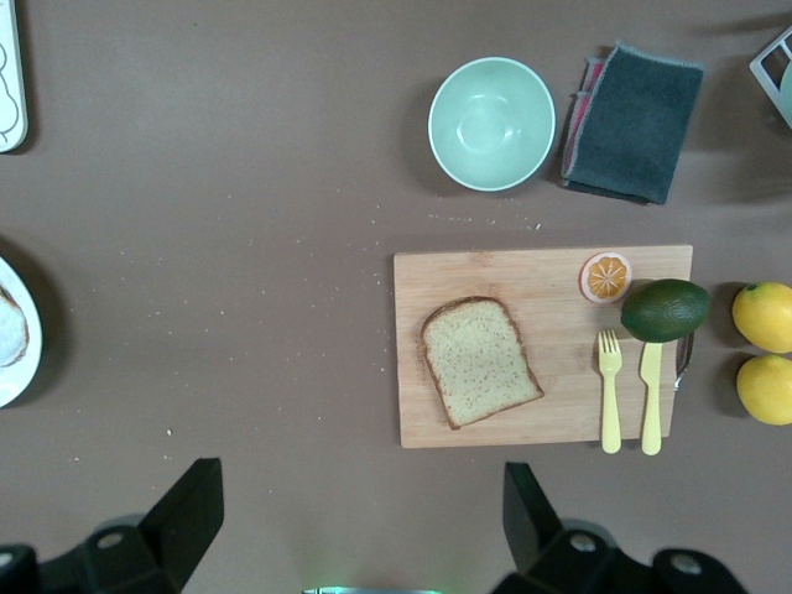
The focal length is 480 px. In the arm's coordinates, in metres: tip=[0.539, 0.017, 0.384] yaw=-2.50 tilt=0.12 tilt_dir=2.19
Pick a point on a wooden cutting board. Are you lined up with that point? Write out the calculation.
Wooden cutting board: pixel (535, 281)
Going straight down, the gripper lands at: (386, 272)
Error right in the picture ≈ 0.164 m
Error up in the picture ≈ -0.009 m
Picture right, in the arm's axes = (cos(yaw), sin(yaw)) = (cos(-2.50), sin(-2.50)) = (-0.801, -0.598)
Picture up, in the arm's axes = (-sin(yaw), cos(yaw)) = (0.598, -0.801)
Move = error right * picture right + error up * picture up = 0.164 * (-0.801, -0.598) + (-0.009) * (0.598, -0.801) = (-0.137, -0.091) m
Goal = tip + move = (0.539, 0.017) + (-0.137, -0.091) = (0.402, -0.074) m
Distance to move = sqrt((-0.137)^2 + (-0.091)^2) = 0.164 m
Lined up (within 0.02 m)? 0.164 >= 0.02, so no
